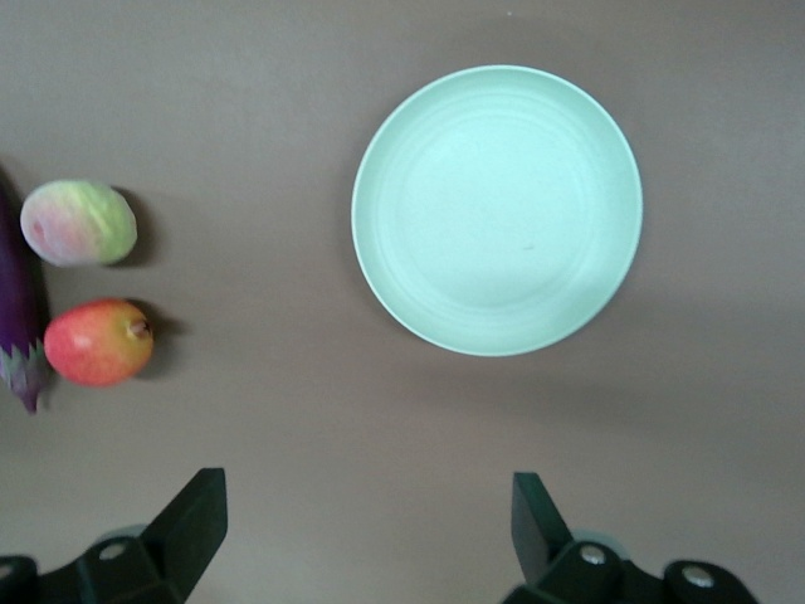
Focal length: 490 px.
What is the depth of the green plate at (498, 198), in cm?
38.5
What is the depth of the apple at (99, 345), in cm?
41.5
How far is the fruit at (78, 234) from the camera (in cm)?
38.6
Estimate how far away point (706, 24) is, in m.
0.36
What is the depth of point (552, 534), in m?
0.11
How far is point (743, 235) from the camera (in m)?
0.39
